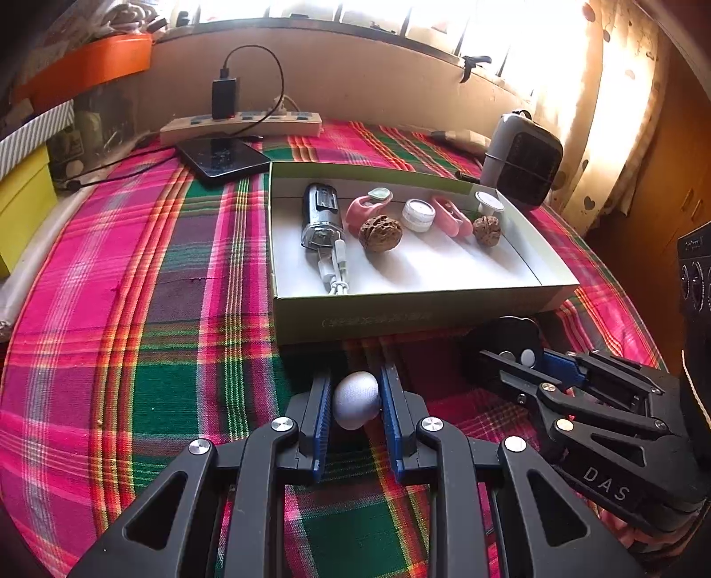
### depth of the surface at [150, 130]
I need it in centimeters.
34.8 centimeters

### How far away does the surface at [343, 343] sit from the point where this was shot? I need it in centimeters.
14.1 centimeters

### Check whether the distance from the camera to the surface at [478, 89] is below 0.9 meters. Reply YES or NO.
YES

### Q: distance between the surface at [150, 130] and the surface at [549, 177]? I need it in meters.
0.709 meters

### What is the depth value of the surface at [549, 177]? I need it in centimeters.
29.0 centimeters

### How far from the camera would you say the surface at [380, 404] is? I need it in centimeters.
10.4 centimeters

